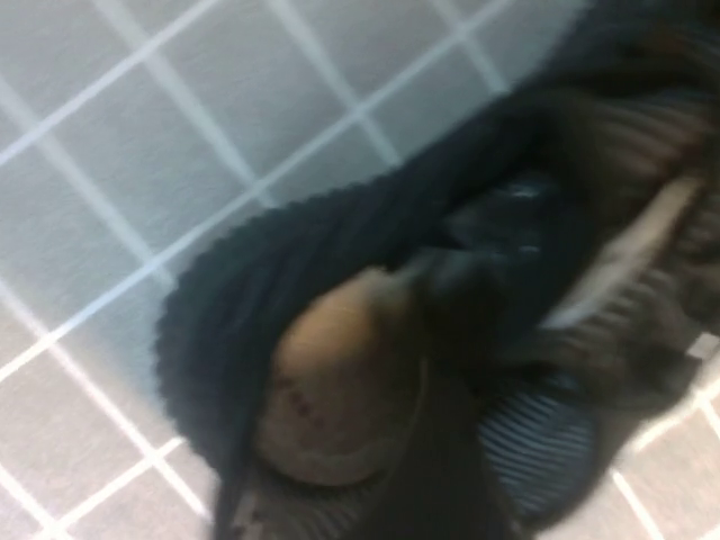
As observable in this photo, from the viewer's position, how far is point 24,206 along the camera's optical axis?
0.20m

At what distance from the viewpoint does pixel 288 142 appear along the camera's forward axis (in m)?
0.20

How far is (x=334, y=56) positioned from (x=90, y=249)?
91mm

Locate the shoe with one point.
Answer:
(325, 258)

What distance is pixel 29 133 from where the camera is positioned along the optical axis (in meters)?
0.19

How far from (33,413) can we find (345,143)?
0.408 feet

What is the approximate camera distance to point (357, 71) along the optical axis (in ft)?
0.66

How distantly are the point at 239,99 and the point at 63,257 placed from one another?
0.225 feet

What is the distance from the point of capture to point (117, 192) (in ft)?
0.65

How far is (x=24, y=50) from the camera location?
0.616ft

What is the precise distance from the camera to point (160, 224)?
201mm

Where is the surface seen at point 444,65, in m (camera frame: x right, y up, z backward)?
(0.028, 0.063, -0.203)

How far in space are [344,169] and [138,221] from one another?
0.206 ft

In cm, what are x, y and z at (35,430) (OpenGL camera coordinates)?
(-9.5, -4.6, -20.7)

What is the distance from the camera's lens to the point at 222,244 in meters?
0.20
